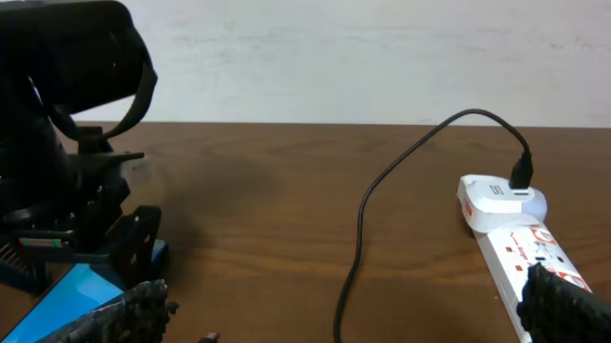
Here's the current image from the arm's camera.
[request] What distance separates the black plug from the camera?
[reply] Its depth is about 31.8 cm.
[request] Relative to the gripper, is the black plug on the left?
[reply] No
